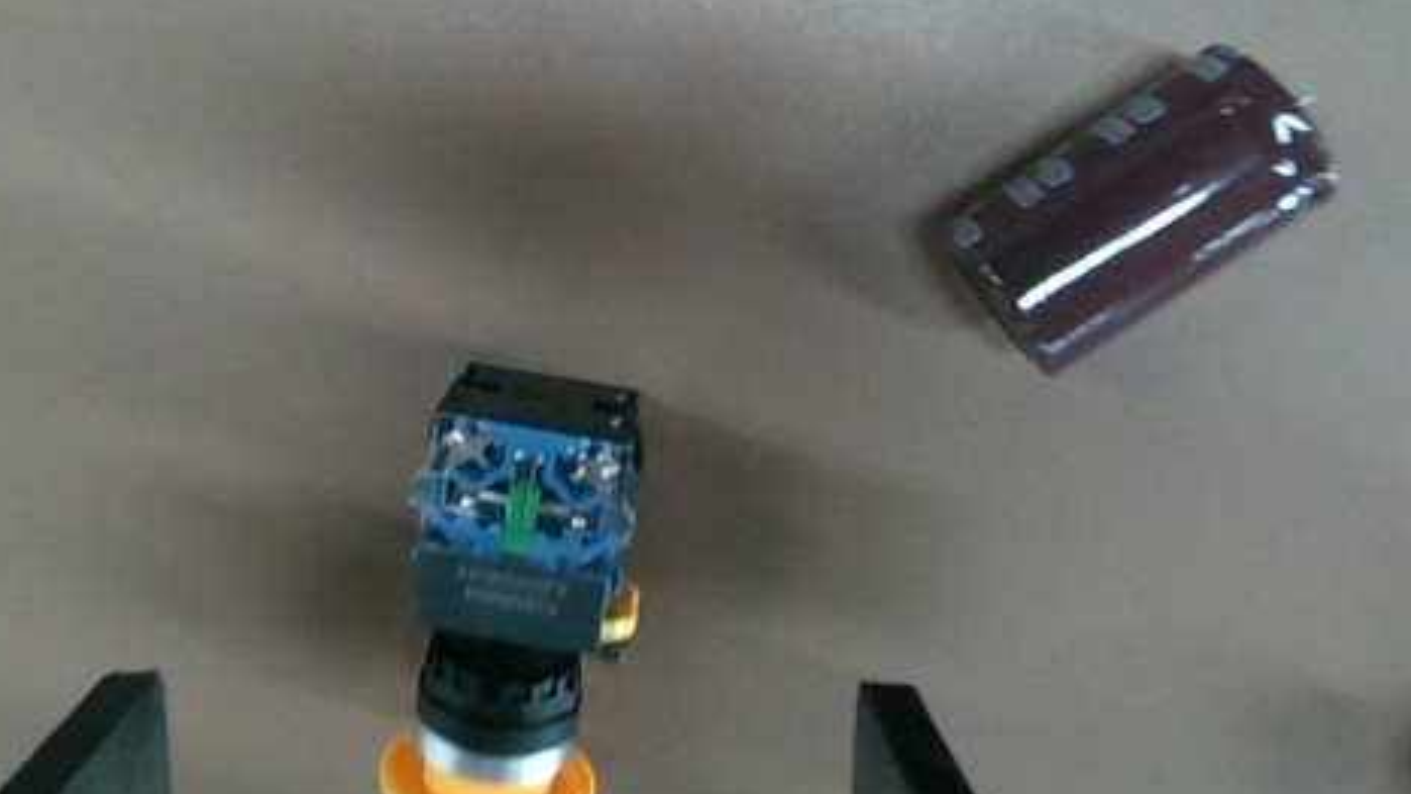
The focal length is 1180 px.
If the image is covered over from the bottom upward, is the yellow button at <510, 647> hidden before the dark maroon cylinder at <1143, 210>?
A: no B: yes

B

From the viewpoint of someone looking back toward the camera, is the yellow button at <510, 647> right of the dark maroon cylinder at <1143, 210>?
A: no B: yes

B

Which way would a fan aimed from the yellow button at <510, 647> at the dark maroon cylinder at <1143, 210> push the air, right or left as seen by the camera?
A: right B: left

A

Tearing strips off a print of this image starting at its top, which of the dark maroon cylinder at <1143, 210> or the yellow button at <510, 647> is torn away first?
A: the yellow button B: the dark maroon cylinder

B

